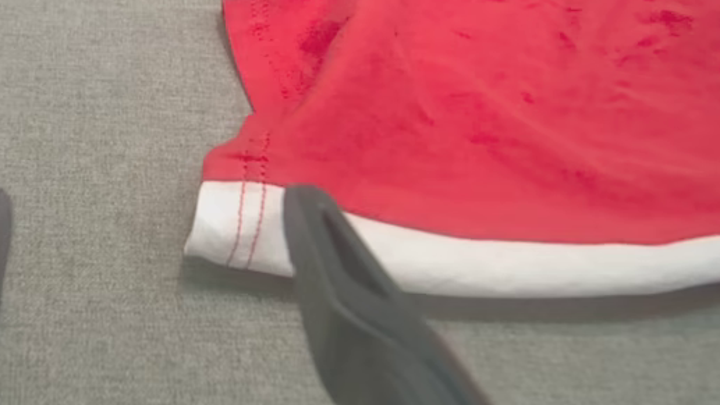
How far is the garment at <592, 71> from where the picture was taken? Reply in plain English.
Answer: The distance from the camera to the garment at <592, 71> is 0.284 metres.
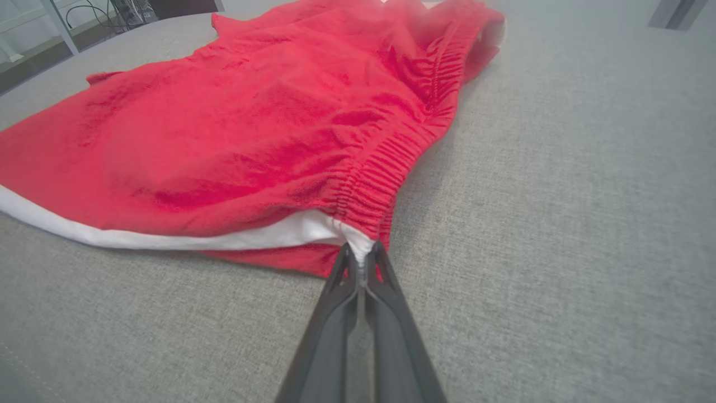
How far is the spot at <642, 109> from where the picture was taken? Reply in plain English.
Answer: The distance from the camera to the spot at <642, 109> is 0.140 metres.
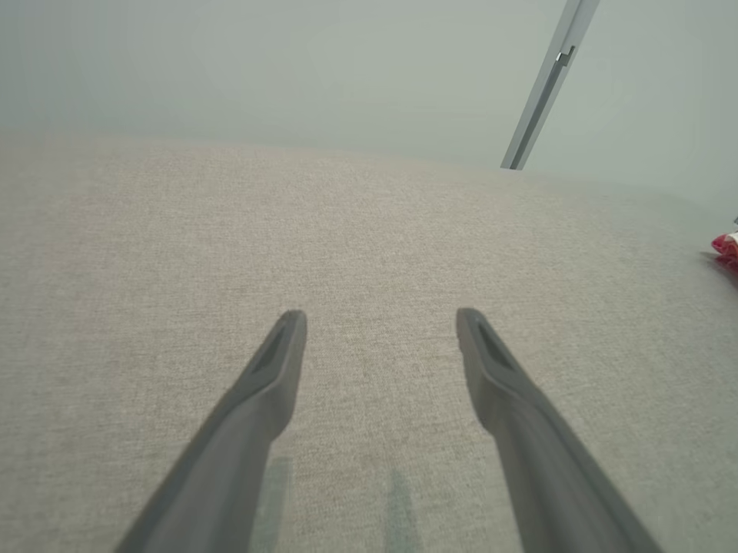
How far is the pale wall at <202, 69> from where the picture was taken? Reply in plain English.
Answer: The distance from the camera to the pale wall at <202, 69> is 0.544 metres.
